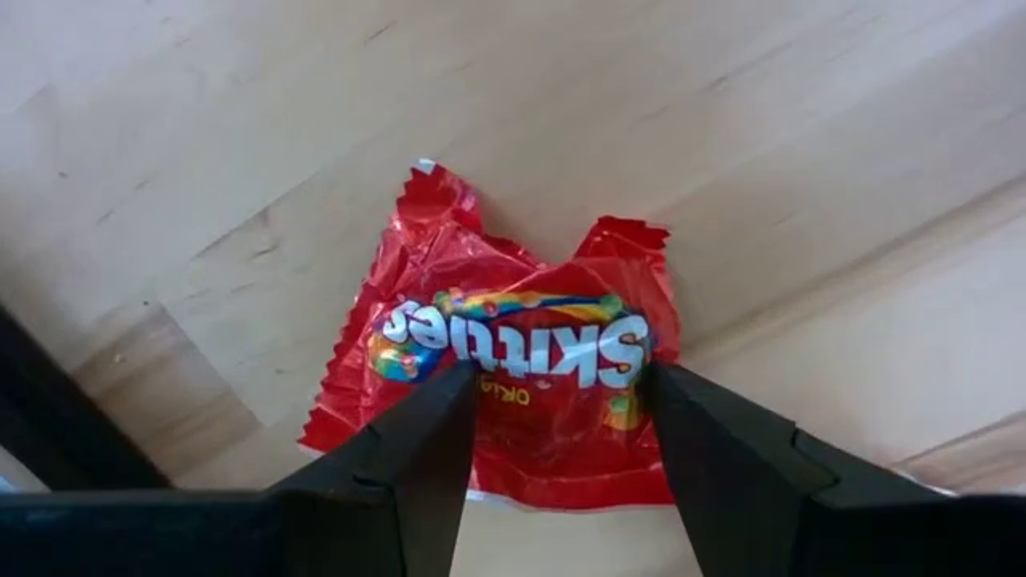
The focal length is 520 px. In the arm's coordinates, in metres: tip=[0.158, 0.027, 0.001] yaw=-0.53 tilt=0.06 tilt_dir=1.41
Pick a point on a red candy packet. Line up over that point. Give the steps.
Red candy packet: at (561, 327)
Going straight down, the gripper lands at: (565, 383)
Offset right in the picture ≈ -0.002 m
Offset up in the picture ≈ 0.016 m
Picture right, in the arm's axes = (cos(yaw), sin(yaw)) = (cos(-0.53), sin(-0.53)) = (0.863, -0.506)
Picture up, in the arm's axes = (-sin(yaw), cos(yaw)) = (0.506, 0.863)
Move = offset right × picture right + offset up × picture up = -0.002 × (0.863, -0.506) + 0.016 × (0.506, 0.863) = (0.006, 0.015) m
Target = tip + move = (0.158, 0.027) + (0.006, 0.015) = (0.164, 0.042) m
Distance to move = √(0.006² + 0.015²) = 0.016 m
Lined up before the move (within 0.02 m)? 0.016 < 0.02, so yes
